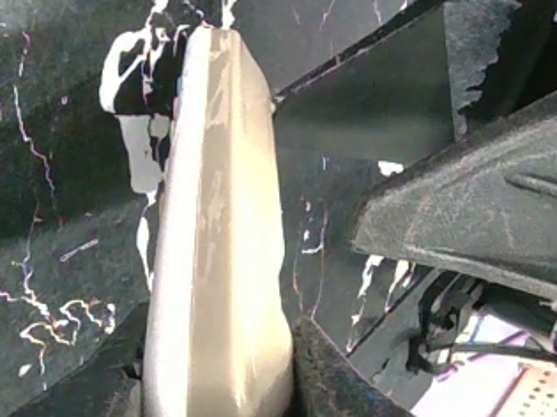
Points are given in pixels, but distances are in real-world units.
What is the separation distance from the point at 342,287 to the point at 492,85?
0.506ft

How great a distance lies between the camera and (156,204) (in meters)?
0.218

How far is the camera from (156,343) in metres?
0.103

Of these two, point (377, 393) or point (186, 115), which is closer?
point (377, 393)

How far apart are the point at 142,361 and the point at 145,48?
0.336 ft

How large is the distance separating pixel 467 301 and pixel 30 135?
40.4 cm

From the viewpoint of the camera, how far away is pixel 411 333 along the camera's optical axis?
1.571 ft

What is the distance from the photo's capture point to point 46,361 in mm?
203

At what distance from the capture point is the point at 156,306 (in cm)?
11.0

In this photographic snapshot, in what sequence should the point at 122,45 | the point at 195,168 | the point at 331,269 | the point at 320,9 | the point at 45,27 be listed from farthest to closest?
the point at 331,269
the point at 320,9
the point at 122,45
the point at 45,27
the point at 195,168

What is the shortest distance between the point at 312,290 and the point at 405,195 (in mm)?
175

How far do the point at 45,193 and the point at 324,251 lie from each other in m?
0.164

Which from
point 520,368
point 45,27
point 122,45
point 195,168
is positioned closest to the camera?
point 195,168

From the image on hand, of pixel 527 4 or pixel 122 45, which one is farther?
pixel 527 4

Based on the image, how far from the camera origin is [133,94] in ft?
0.634

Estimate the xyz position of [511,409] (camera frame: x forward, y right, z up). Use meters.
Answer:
(0.873, 0.263, -0.228)

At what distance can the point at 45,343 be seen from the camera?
0.657ft

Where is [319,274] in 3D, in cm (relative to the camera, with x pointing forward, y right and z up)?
(33.0, 1.7, -2.9)

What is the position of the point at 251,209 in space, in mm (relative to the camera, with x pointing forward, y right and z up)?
(135, -5, 0)

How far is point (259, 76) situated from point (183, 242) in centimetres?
7.2

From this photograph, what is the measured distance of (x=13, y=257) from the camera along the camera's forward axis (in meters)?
0.179

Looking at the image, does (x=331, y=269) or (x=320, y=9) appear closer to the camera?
(x=320, y=9)

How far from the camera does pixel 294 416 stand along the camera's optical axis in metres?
0.109
